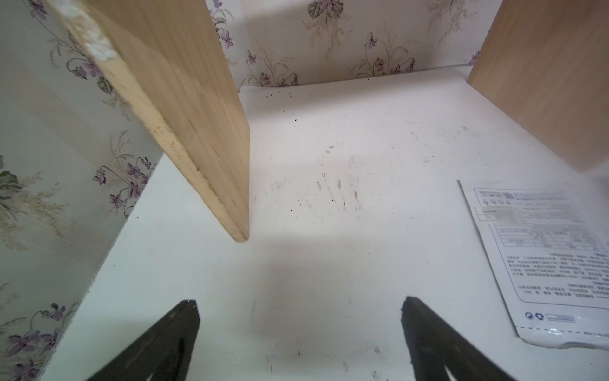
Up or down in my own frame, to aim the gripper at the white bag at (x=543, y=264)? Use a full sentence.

In the gripper's frame, the vertical direction toward the white bag at (x=543, y=264) is down.

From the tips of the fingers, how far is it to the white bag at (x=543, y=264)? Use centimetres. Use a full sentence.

The white bag at (x=543, y=264) is located 22.9 centimetres from the end effector's fingertips.

